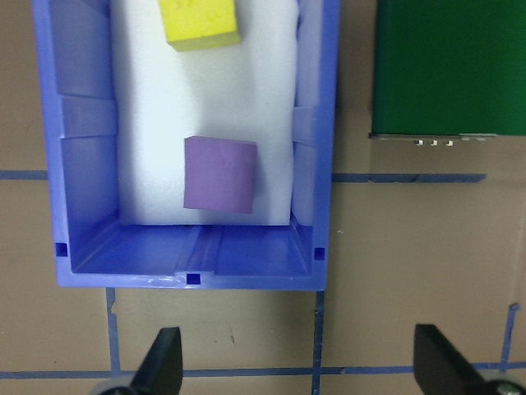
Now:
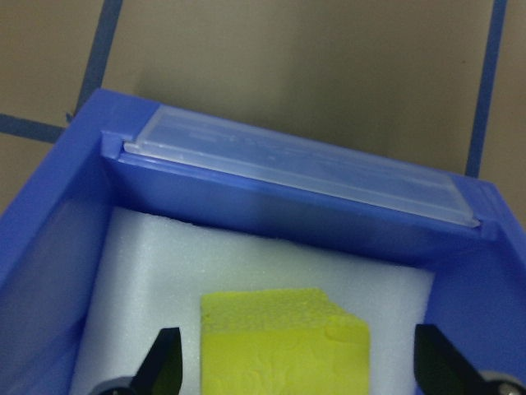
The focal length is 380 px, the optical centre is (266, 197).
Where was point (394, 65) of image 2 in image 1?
out of view
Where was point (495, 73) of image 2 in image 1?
out of view
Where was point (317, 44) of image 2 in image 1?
out of view
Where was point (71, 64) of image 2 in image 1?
out of view
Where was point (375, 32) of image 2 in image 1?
out of view
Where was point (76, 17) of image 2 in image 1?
out of view
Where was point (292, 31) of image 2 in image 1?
out of view
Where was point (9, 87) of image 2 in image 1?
out of view
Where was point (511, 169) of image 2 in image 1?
out of view
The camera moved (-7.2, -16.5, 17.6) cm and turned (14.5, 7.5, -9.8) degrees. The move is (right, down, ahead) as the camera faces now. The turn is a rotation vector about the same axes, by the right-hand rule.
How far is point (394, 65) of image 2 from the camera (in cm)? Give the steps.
In image 1: out of view, so can't triangulate
Estimated depth ≈ 24.1 cm
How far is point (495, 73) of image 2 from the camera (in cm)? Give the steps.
In image 1: out of view, so can't triangulate
Estimated depth ≈ 25.1 cm
